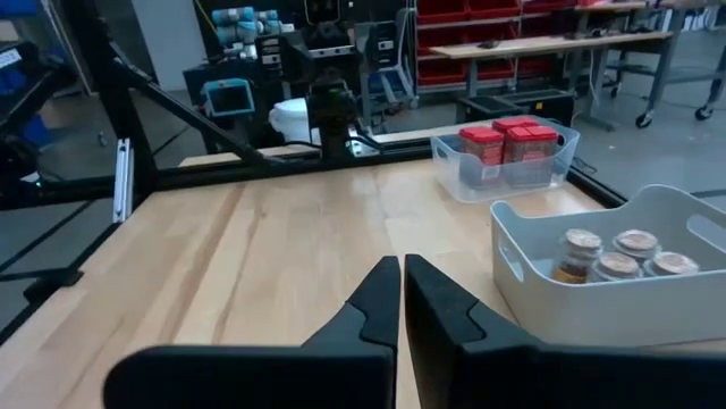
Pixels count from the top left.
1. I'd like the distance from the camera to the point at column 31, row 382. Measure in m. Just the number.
0.330
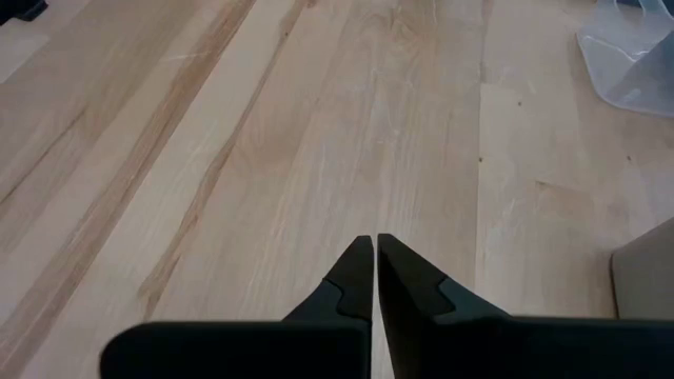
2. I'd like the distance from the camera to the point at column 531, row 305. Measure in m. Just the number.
0.219
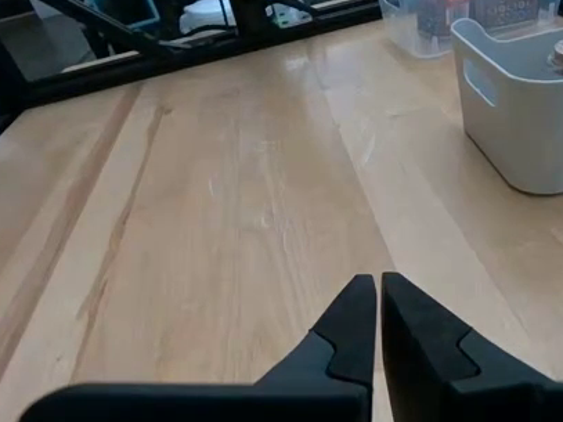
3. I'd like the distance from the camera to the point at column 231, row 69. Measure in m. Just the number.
0.625
